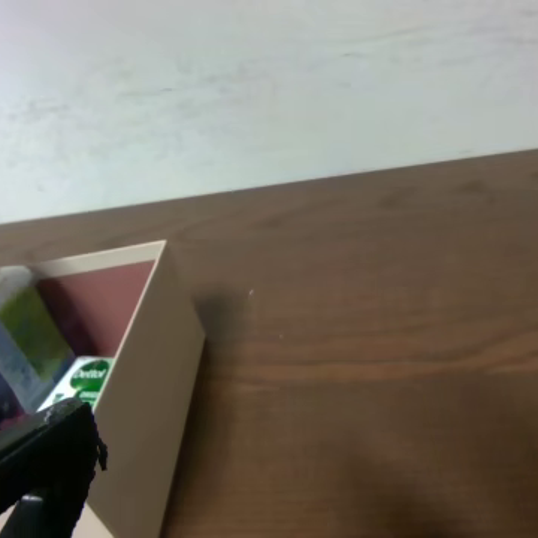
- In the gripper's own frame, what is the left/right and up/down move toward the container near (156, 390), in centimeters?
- Left by 10.1 cm, then down by 11.7 cm.
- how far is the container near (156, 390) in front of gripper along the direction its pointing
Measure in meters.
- About 0.160 m.
